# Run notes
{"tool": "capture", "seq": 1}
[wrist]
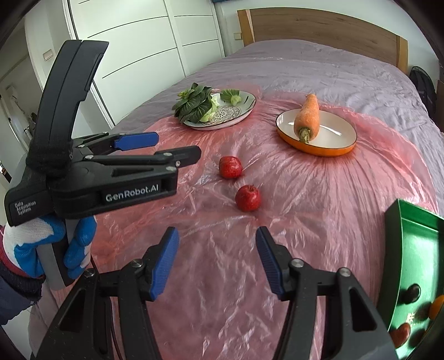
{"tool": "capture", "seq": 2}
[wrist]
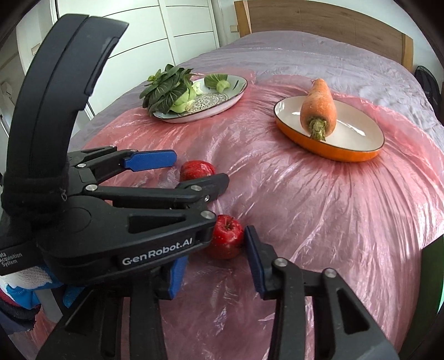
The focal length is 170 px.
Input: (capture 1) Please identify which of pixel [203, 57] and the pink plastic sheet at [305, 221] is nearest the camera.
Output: the pink plastic sheet at [305, 221]
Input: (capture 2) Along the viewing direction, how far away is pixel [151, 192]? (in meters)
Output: 0.088 meters
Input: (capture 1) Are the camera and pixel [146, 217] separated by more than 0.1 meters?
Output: yes
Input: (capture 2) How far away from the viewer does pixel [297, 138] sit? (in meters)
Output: 0.173 meters
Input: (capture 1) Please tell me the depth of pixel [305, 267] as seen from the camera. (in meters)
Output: 0.069 meters
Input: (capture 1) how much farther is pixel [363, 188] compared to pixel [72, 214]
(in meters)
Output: 0.112 meters
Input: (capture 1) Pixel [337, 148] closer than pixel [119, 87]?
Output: yes
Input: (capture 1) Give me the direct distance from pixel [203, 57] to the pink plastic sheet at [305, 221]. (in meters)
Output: 1.599 meters
